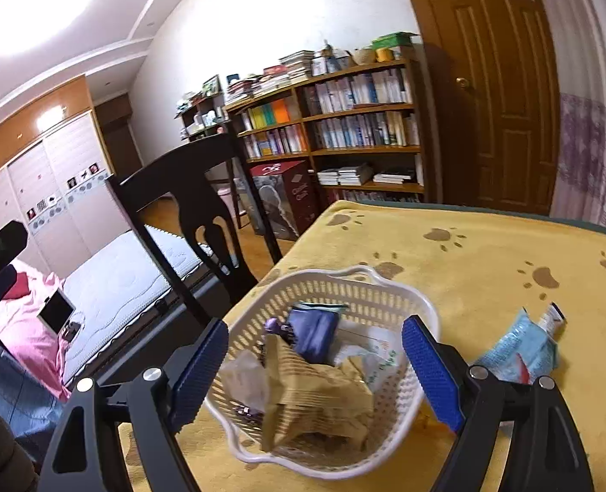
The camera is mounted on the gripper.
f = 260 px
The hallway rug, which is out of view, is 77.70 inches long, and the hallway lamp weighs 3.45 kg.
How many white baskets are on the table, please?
One basket
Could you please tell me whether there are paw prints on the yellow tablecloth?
Yes, there are.
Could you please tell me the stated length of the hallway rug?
The hallway rug is 77.70 inches long.
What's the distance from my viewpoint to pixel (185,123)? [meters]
2.7
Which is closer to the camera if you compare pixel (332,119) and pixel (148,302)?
pixel (148,302)
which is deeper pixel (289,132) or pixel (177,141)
pixel (177,141)
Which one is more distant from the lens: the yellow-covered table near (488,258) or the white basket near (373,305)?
yellow-covered table
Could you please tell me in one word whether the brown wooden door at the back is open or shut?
Shut
